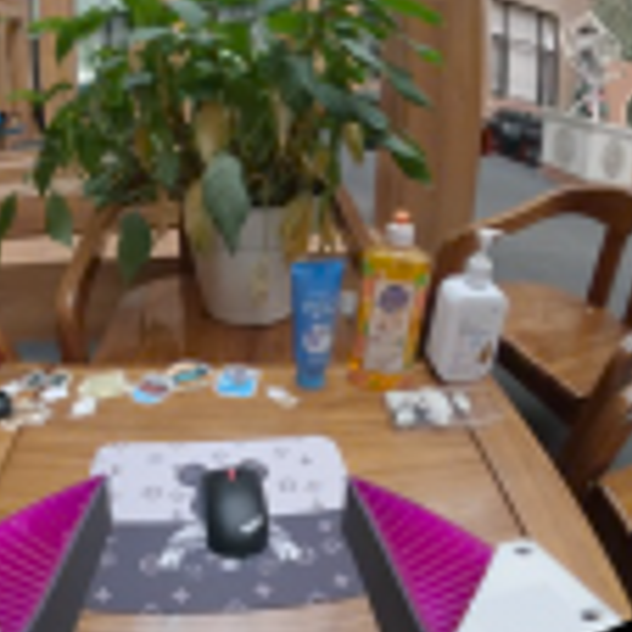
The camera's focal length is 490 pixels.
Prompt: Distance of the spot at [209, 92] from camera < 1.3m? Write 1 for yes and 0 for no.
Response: 1

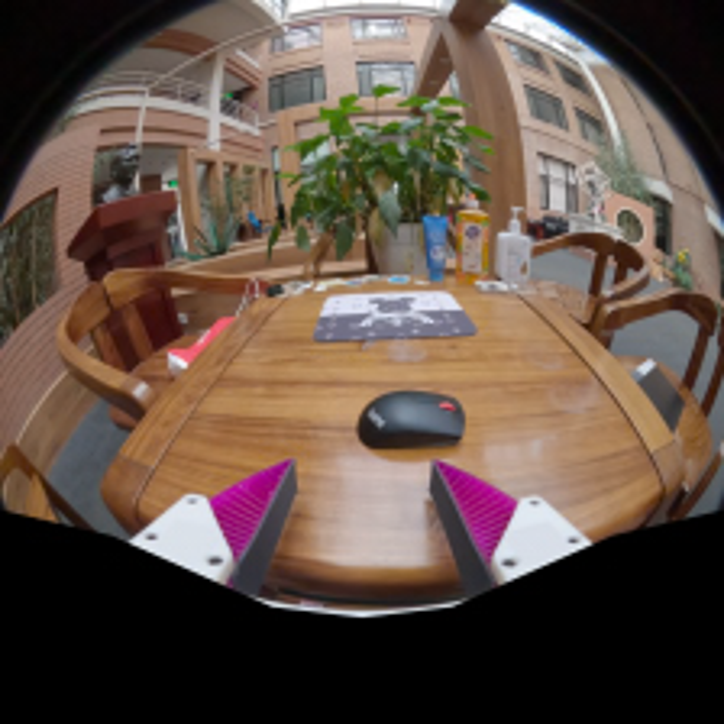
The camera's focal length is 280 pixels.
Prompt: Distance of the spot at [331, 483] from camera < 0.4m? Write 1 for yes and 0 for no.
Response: 1

